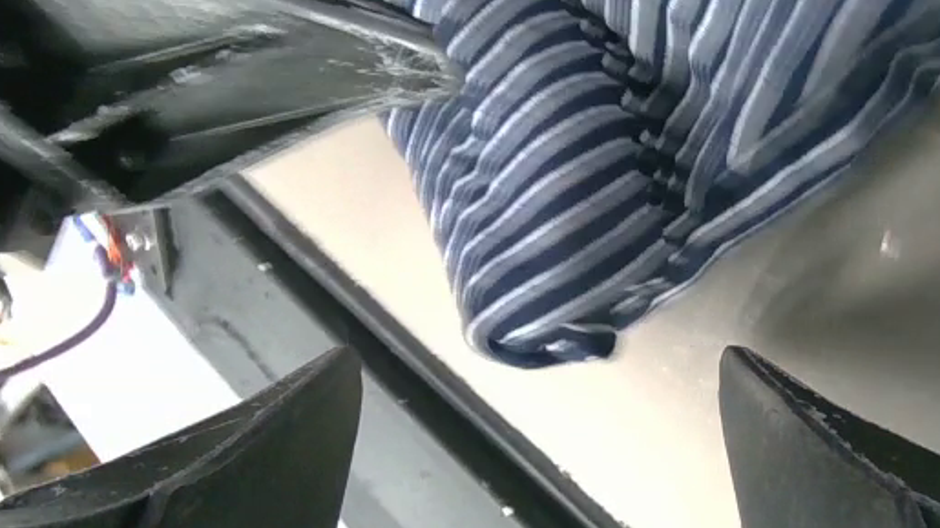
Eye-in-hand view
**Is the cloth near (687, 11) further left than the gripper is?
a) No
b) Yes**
a

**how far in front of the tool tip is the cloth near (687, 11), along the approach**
2.1 centimetres.

